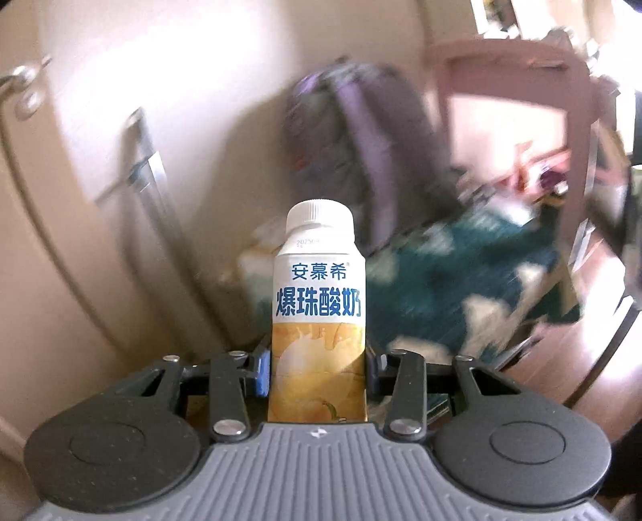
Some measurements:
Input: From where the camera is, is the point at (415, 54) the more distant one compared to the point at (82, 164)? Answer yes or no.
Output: Yes.
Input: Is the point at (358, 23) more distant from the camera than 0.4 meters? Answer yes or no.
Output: Yes.
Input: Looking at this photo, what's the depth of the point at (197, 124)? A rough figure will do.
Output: 0.58 meters, roughly.
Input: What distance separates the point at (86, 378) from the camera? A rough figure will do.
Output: Its depth is about 0.57 meters.
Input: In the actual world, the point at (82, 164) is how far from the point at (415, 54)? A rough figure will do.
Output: ~0.92 meters
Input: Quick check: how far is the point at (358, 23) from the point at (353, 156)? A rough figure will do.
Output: roughly 0.41 meters
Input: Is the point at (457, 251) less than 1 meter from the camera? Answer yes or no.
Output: Yes.
